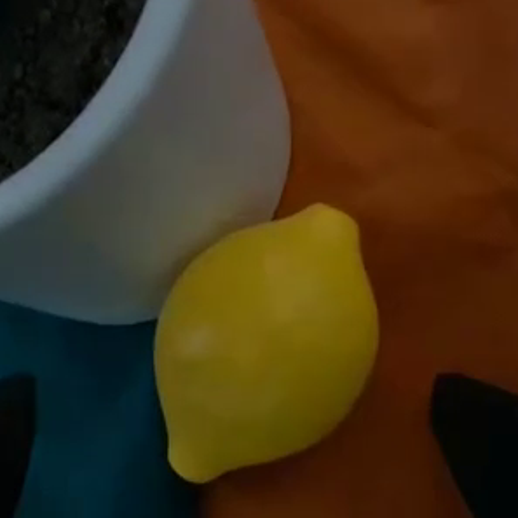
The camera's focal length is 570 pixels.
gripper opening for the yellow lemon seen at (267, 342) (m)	0.05
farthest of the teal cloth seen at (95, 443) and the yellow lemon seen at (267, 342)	teal cloth
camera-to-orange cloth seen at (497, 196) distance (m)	0.12
